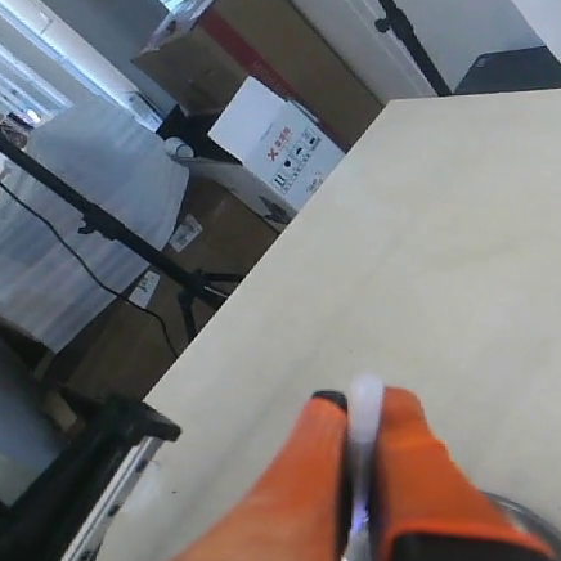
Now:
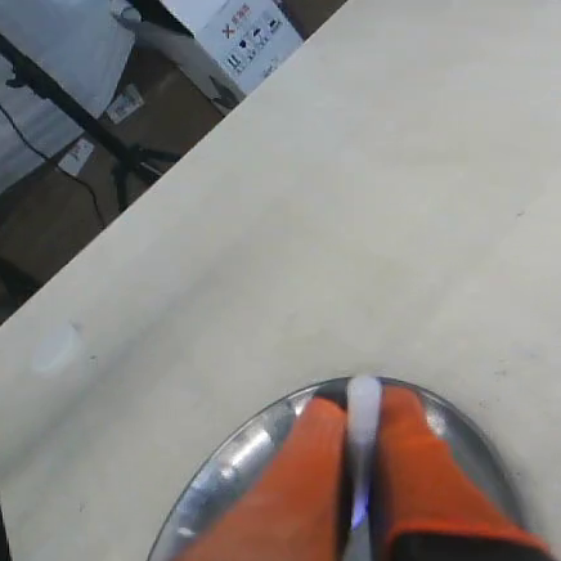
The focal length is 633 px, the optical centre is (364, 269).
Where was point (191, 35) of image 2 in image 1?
[239, 162]
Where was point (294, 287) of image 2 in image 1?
hidden
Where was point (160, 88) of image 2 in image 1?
[215, 213]
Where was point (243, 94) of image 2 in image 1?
[294, 210]
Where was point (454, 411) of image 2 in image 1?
[534, 519]
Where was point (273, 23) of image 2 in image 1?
[313, 141]
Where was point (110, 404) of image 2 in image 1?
[190, 538]
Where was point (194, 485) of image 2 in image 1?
out of view
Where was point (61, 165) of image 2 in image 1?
[131, 298]
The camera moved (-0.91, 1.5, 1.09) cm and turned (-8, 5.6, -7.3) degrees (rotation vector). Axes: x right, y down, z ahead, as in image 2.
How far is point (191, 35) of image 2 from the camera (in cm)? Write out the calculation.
In image 1: (239, 162)
Lens distortion: small
Without the rotation = (239, 162) rotated by (8, -5.6, 7.3) degrees = (189, 44)
Disparity in y = 44 - 35 = 9 px, too small to triangulate
Depth by eye ≈ 128.0 cm
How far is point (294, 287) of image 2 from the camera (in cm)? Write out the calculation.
In image 1: hidden, so can't triangulate
Depth by eye ≈ 55.7 cm
